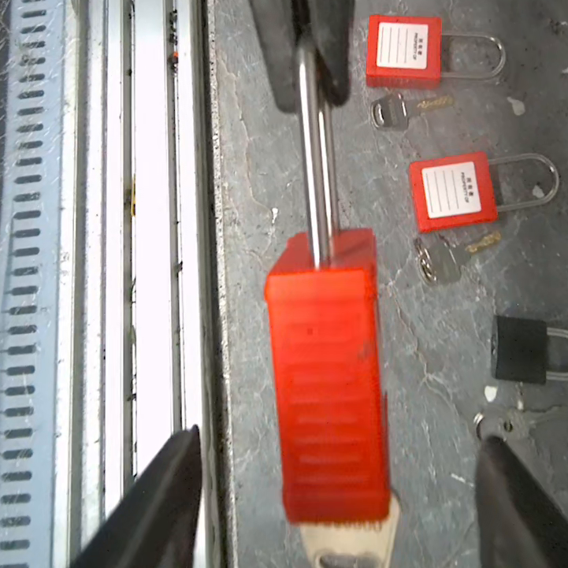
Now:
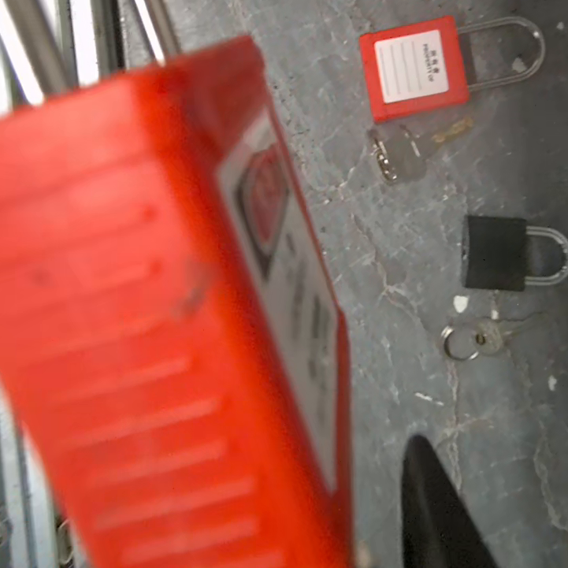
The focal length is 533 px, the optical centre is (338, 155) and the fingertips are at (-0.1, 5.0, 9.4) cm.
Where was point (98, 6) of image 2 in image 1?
[198, 127]
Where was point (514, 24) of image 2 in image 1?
[533, 159]
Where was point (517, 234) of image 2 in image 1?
[539, 334]
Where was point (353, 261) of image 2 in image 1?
[398, 351]
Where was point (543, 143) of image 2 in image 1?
[559, 257]
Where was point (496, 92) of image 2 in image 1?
[519, 213]
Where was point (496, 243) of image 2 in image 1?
[521, 340]
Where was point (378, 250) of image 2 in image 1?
[420, 342]
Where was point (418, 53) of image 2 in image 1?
[456, 180]
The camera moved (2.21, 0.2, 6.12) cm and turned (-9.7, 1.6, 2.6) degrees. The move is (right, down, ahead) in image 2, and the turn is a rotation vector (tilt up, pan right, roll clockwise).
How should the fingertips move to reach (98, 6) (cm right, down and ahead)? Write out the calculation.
In image 1: (198, 127)
Lens distortion: small
Corrected for the turn = (198, 127) rotated by (9.7, -1.6, -2.6) degrees = (175, 41)
Disparity in x = 175 − 98 = 77 px
Pixels from centre = 175 − 338 = -163 px
Depth = (focal length × move right − pixels from centre × move ahead) ÷ disparity = (533 × 2.21 − (-163) × 6.12) ÷ 77 = (1177.93 − (-997.56)) ÷ 77 = 2175.49 ÷ 77 = 28.3 cm
Right of the camera ≈ -12.7 cm
Down from the camera ≈ -7.4 cm
Offset = (right, down, depth) − fingertips = (-12.7, -7.4, 28.3) − (-0.1, 5.0, 9.4) = (-12.6, -12.4, 18.9) cm
Between the fingers? no
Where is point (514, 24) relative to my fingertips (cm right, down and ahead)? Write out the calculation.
In image 1: (533, 159)
Lens distortion: small, but non-square pixels can throw off triangulation
Estimated depth ≈ 25.3 cm
Right of the camera ≈ 8.4 cm
Down from the camera ≈ -5.9 cm
Offset = (right, down, depth) − fingertips = (8.4, -5.9, 25.3) − (-0.1, 5.0, 9.4) = (8.5, -10.9, 15.9) cm
Between the fingers? no
